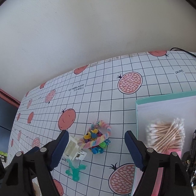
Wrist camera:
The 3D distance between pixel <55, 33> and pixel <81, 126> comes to 389 mm.
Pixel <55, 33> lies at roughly 295 mm from the camera.
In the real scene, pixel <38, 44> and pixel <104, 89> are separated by 418 mm, point to point.
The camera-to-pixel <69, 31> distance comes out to 292 mm.
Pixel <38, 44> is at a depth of 339 mm.
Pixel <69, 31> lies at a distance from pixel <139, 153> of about 420 mm.
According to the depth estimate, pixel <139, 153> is 64 mm from the camera.
